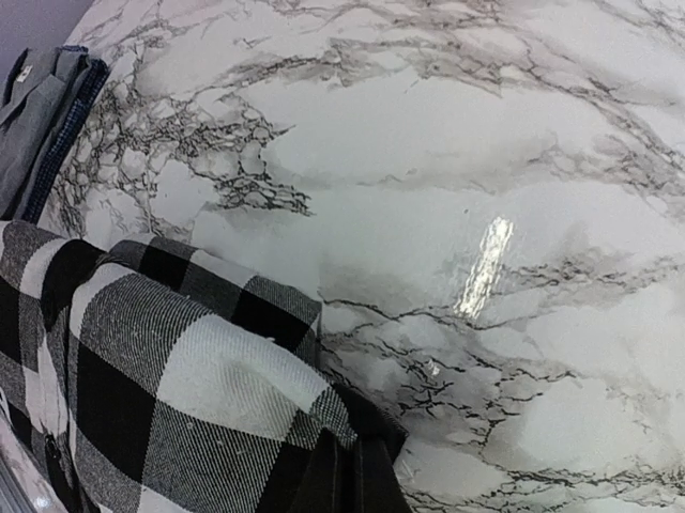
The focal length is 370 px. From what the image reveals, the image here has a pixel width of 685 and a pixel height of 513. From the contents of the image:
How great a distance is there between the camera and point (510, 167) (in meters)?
0.162

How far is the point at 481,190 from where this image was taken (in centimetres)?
16.4

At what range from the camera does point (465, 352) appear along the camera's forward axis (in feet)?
0.498

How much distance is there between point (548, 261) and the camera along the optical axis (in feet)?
0.484

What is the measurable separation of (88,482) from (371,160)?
0.211m

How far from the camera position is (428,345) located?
15.8 centimetres

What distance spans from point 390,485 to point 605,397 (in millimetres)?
128

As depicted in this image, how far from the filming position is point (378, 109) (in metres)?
0.192

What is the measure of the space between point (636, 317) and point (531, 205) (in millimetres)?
74

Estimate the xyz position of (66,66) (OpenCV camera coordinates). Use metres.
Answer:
(-0.268, -0.188, 0.270)

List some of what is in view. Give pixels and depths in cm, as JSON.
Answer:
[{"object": "grey shirt", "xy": [43, 102], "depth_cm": 25.9}]

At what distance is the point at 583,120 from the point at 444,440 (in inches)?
6.81

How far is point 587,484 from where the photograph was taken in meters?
0.117

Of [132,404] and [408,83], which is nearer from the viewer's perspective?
[132,404]

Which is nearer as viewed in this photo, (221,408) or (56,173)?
(221,408)

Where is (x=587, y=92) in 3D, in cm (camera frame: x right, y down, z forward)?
(13.8, -8.8, 15.4)

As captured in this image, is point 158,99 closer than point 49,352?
No

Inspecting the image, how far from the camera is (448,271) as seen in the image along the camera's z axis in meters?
0.162
